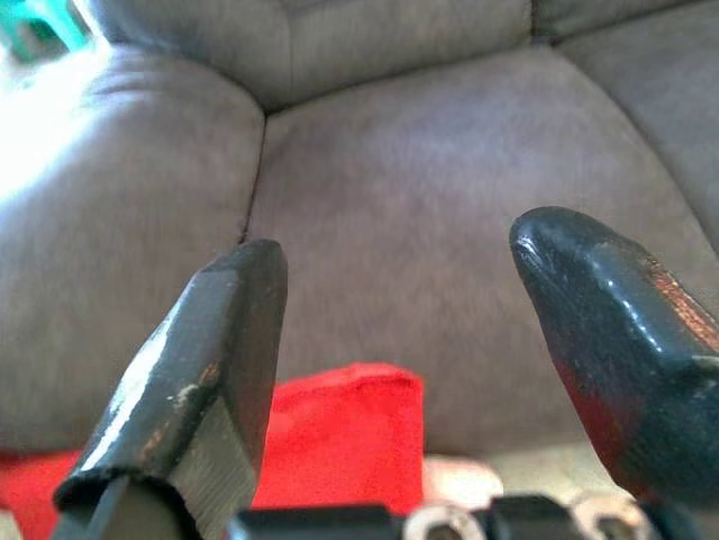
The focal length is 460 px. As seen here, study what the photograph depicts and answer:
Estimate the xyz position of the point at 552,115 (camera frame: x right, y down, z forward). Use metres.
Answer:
(0.239, -0.182, 0.554)

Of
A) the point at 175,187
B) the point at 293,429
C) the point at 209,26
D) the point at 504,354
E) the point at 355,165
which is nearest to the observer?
the point at 293,429

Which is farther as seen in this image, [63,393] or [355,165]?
[355,165]

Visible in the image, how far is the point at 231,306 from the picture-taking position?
6.7cm

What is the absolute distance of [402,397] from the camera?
321 mm

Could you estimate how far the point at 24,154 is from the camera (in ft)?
1.723

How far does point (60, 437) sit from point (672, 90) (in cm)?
74.1

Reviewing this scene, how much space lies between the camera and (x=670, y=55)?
1.949ft

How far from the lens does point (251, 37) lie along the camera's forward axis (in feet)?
2.169

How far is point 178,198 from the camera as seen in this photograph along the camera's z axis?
1.581ft

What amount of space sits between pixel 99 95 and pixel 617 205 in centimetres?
64.0

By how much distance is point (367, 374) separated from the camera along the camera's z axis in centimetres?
32.8

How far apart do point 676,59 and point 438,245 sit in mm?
434

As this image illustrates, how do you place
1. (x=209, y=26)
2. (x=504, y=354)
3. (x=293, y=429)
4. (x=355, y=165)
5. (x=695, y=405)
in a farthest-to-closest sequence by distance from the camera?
(x=209, y=26), (x=355, y=165), (x=504, y=354), (x=293, y=429), (x=695, y=405)

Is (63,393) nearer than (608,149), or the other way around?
(63,393)

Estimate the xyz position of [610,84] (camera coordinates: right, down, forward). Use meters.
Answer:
(0.339, -0.239, 0.603)

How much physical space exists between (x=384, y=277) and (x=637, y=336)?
0.395 m

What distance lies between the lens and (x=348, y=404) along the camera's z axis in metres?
0.338

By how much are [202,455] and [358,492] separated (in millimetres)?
307

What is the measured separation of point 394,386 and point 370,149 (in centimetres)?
34.4

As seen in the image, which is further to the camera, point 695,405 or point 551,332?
point 551,332

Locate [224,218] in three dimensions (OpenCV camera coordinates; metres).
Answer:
(-0.152, -0.050, 0.512)

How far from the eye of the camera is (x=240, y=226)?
0.533 meters
